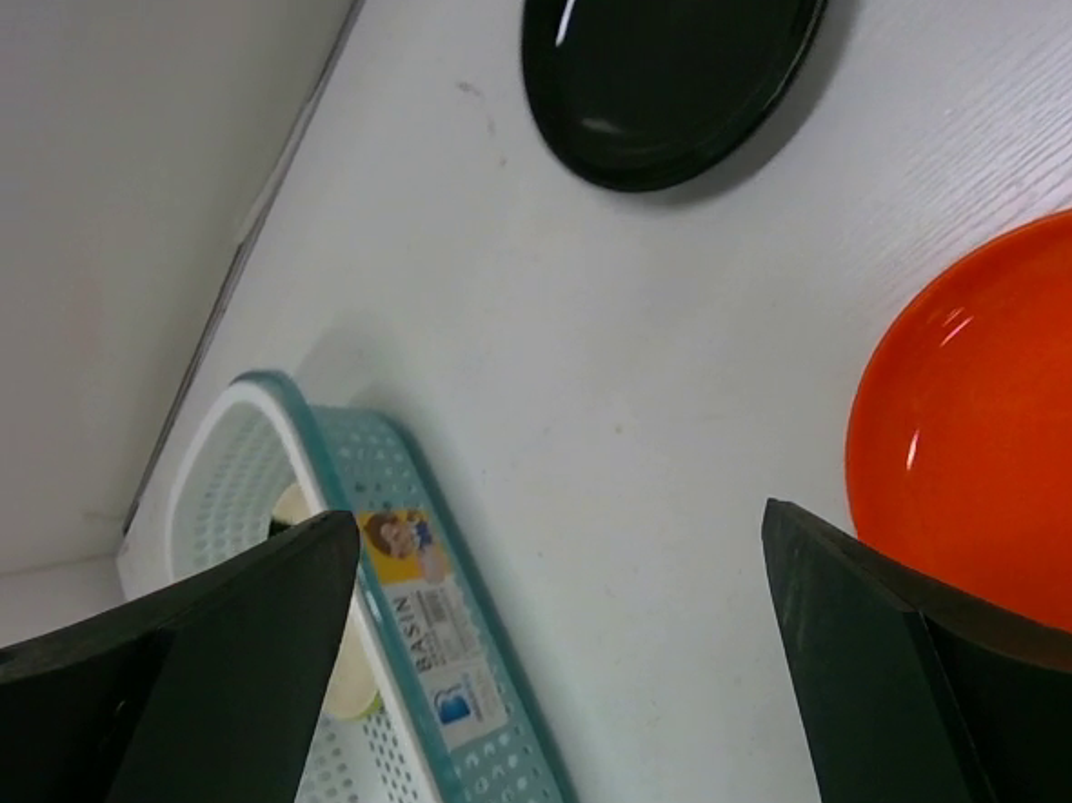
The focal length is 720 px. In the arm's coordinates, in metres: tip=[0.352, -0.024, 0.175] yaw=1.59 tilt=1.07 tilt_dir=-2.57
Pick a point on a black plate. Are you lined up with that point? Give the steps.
Black plate: pixel (664, 69)
Going straight down, the gripper lands at: (841, 472)
Error right in the picture ≈ -0.072 m
Error up in the picture ≈ 0.158 m
Picture right, in the arm's axes = (cos(yaw), sin(yaw)) = (cos(1.59), sin(1.59)) = (-0.019, 1.000)
Picture up, in the arm's axes = (-sin(yaw), cos(yaw)) = (-1.000, -0.019)
Move = error right × picture right + error up × picture up = -0.072 × (-0.019, 1.000) + 0.158 × (-1.000, -0.019) = (-0.157, -0.075) m
Goal = tip + move = (0.352, -0.024) + (-0.157, -0.075) = (0.195, -0.099) m
Length of the move = √((-0.157)² + (-0.075)²) = 0.174 m
Lined up (within 0.02 m)? 0.174 ≥ 0.02, so no
